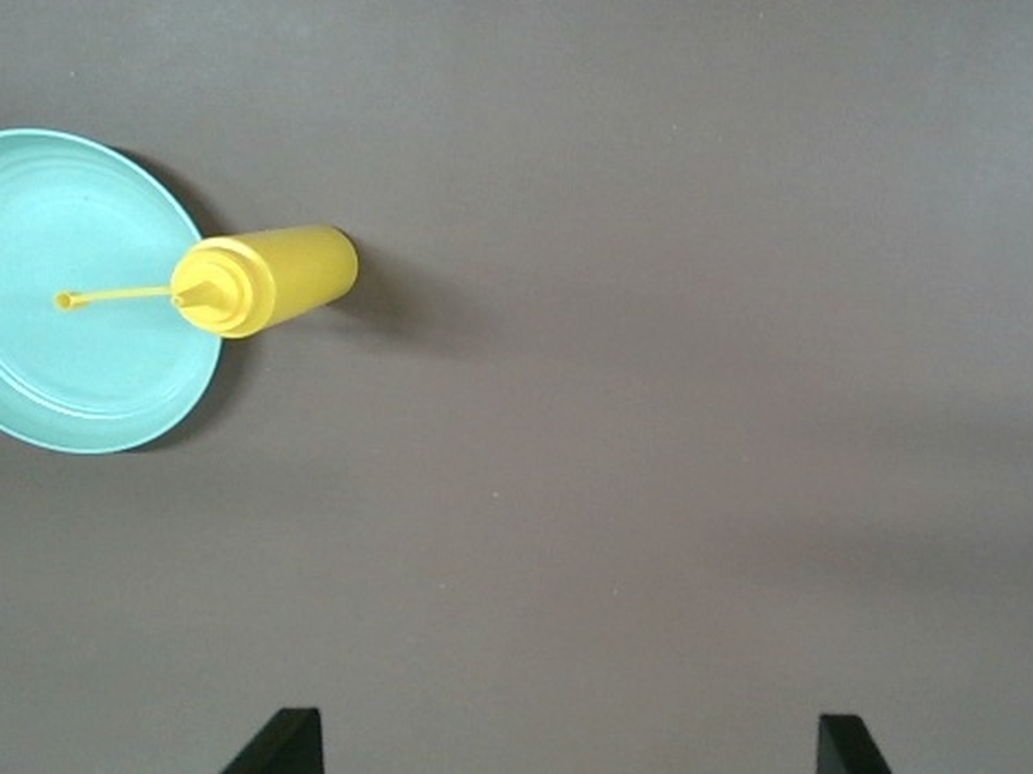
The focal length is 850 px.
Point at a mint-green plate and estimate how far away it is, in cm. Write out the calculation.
Pixel: (40, 212)
Endpoints: (75, 138), (75, 452)
Apparent span = 452 - 138 = 314 px
Physical span ≈ 19.6 cm
Distance from the camera = focal length · physical span / apparent span = 850 · 19.6 / 314 = 53.1 cm
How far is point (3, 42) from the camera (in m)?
0.50
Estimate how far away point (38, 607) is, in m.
0.60
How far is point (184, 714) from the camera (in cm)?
62.2
